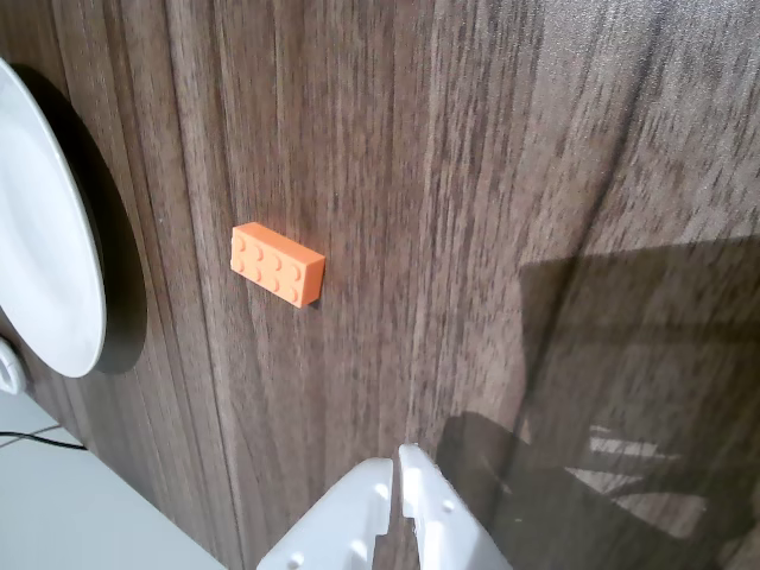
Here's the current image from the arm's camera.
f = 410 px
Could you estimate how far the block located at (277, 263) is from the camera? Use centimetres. 14.2 centimetres
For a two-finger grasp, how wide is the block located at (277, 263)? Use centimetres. 2.0 centimetres
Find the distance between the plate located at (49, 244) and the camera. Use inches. 10.1 inches
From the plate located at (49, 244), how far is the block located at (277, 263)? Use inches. 7.8 inches
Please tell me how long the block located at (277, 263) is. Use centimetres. 3.7 centimetres
